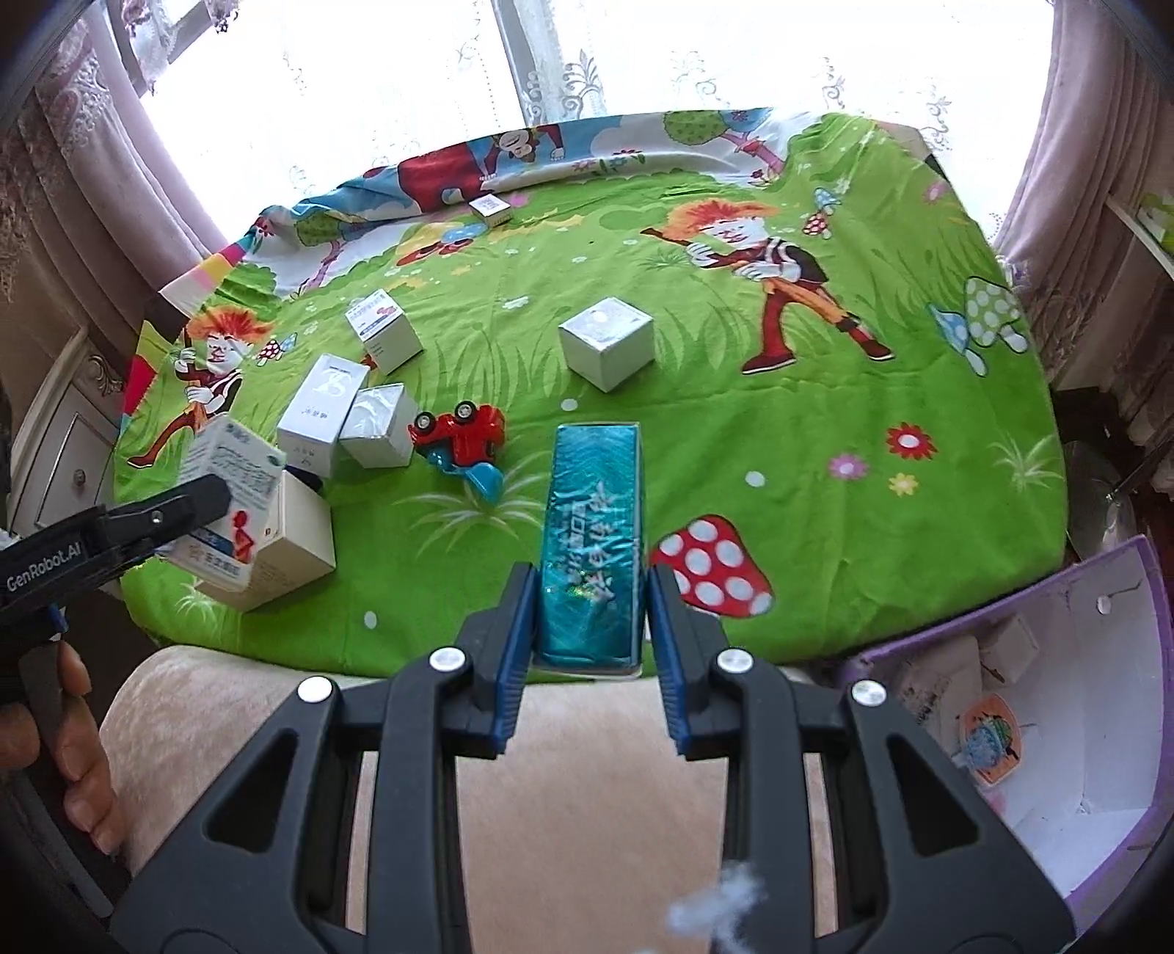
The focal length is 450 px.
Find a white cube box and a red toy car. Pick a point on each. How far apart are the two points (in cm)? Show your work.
White cube box: at (609, 343), depth ≈ 25.7 cm
Red toy car: at (475, 428), depth ≈ 24.7 cm
Difference across the image ≈ 9.1 cm
Depth difference = 25.7 - 24.7 = 1.0 cm
Straight-line distance = √(difference across the image² + depth difference²) = √(9.1² + 1.0²) = 9.2 cm
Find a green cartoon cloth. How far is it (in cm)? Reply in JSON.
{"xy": [853, 472], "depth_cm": 22.3}
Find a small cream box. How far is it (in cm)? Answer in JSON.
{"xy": [376, 319], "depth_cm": 31.5}
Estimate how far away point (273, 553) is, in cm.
20.6
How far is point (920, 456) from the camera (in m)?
0.218
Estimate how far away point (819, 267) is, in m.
0.327
